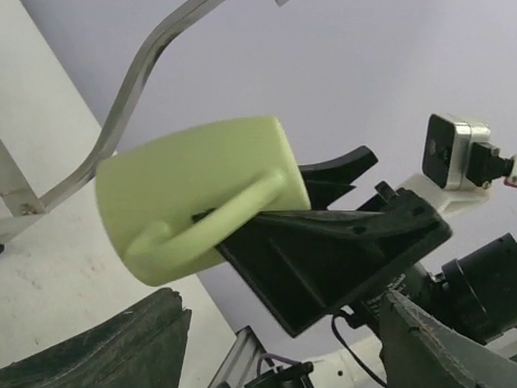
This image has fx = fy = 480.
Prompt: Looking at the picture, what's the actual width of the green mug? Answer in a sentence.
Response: From the image, the width of the green mug is estimated at 3.9 in.

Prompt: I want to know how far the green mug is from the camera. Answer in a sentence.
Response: The green mug sits 9.4 in from the camera.

